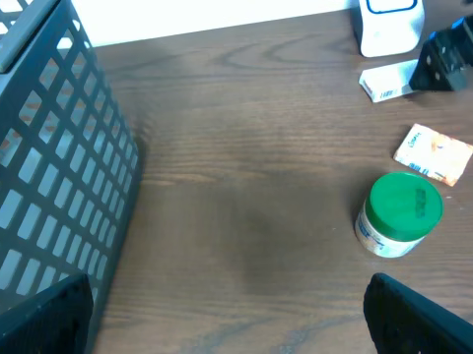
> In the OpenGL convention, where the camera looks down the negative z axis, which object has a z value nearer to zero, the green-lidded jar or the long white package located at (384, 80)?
the green-lidded jar
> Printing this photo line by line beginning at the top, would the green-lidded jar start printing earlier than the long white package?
no
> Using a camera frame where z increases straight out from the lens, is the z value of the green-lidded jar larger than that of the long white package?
no
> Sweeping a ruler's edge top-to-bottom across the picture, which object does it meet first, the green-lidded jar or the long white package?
the long white package
